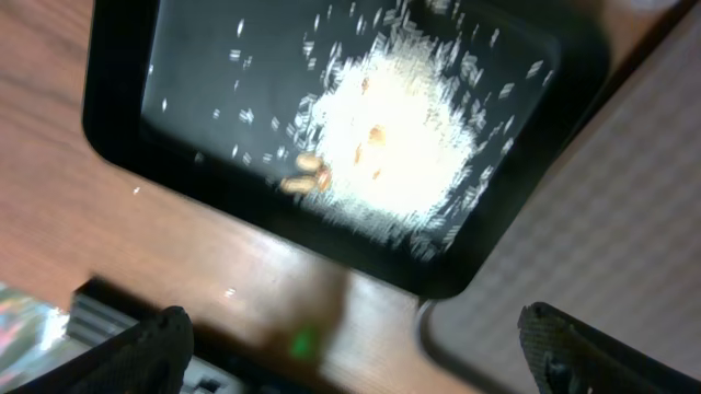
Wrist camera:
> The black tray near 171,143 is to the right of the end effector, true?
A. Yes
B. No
B.
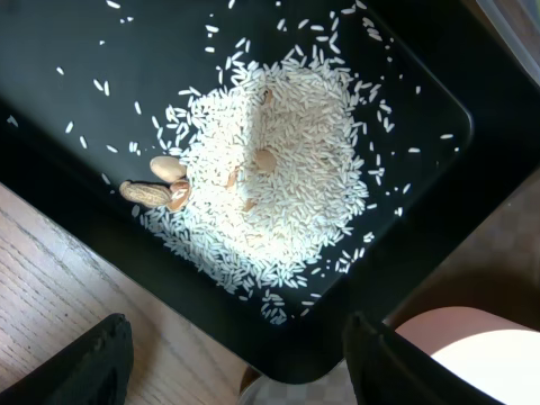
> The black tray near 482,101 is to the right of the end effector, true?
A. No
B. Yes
B.
